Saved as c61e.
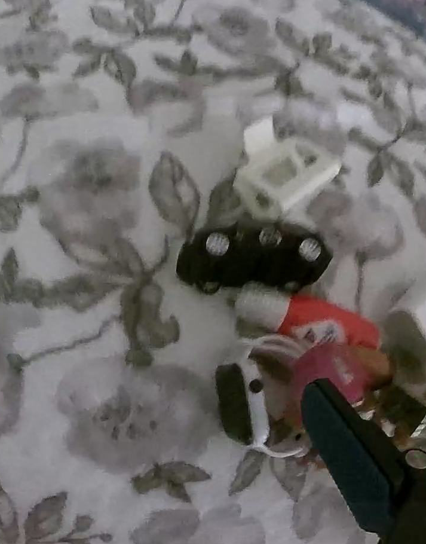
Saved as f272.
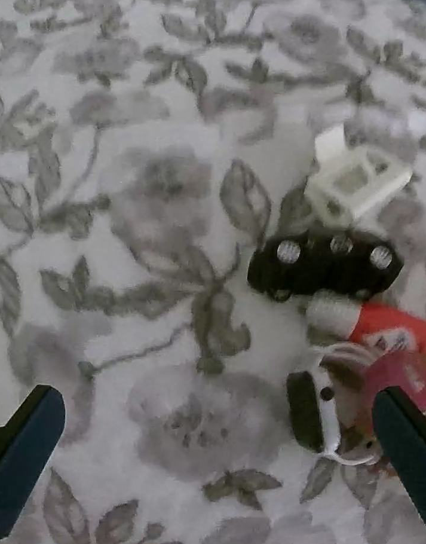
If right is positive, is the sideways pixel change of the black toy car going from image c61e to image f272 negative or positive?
positive

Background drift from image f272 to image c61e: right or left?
left

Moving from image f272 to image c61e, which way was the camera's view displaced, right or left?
right

